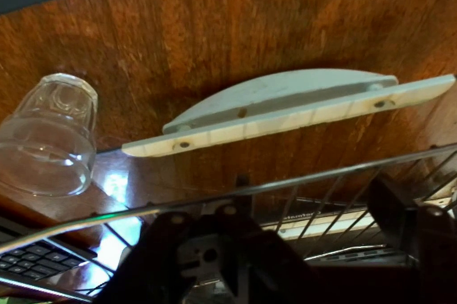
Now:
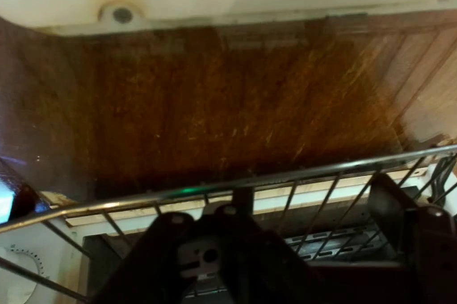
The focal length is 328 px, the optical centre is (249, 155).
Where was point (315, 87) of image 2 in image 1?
[328, 146]
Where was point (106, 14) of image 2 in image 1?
[176, 146]
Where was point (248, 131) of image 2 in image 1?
[286, 178]
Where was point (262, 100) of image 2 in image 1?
[290, 158]
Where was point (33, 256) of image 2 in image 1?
hidden
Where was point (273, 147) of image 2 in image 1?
[309, 187]
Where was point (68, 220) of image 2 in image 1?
hidden
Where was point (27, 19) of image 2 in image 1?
[141, 154]
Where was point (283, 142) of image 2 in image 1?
[317, 183]
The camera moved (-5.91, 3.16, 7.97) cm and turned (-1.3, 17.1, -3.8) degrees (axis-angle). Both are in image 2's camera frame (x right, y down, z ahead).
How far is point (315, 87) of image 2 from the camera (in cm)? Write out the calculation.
Match in image 1: (328, 146)
Lens distortion: small
Corrected for the turn = (328, 146) rotated by (1.3, -17.1, 3.8) degrees = (229, 141)
Parallax in x = 229 - 315 = -86 px
Pixels from centre = 229 - 249 = -20 px
Depth = (focal length × move right - pixels from centre × move ahead) / parallax = (328 × (-5.91) - (-20) × 7.97) / (-86) = (-1938.48 - (-159.4)) / (-86) = -1779.08 / (-86) = 20.7 cm
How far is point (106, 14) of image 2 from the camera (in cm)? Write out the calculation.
Match in image 1: (176, 146)
Lens distortion: small
Corrected for the turn = (176, 146) rotated by (1.3, -17.1, 3.8) degrees = (63, 128)
Parallax in y = 128 - 14 = 114 px
Pixels from centre = 128 - 155 = -27 px
Depth = (focal length × move down - pixels from centre × move ahead) / parallax = (328 × 3.16 - (-27) × 7.97) / 114 = (1036.48 - (-215.19)) / 114 = 1251.67 / 114 = 11.0 cm
